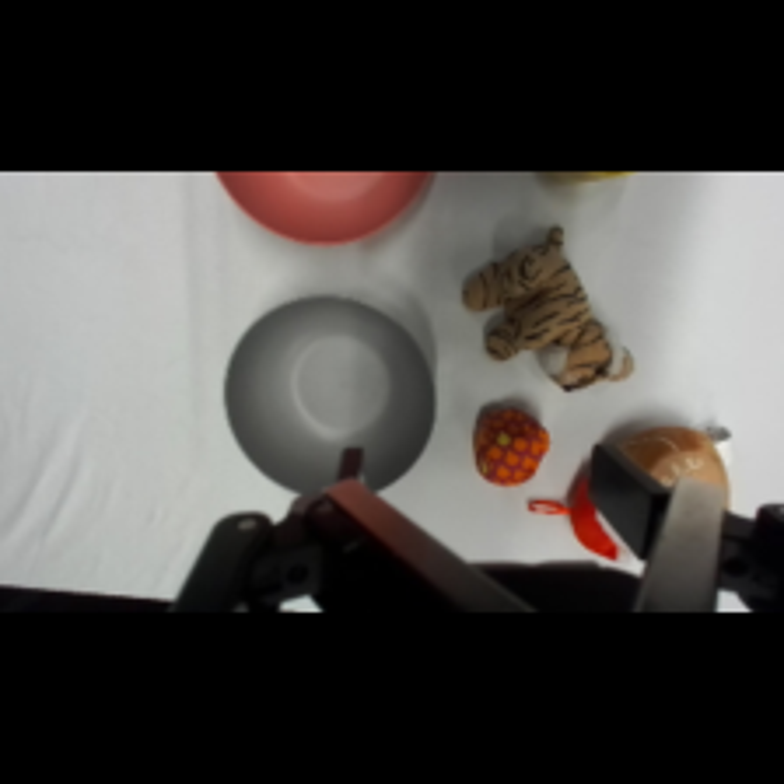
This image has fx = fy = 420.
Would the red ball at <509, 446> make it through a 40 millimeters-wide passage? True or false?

false

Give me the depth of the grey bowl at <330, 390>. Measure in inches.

16.1 inches

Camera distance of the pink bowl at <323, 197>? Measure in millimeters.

364 millimeters

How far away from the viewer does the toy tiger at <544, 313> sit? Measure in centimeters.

31.4 centimeters

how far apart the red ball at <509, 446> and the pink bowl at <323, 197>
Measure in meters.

0.266 meters

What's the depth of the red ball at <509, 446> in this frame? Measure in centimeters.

35.9 centimeters

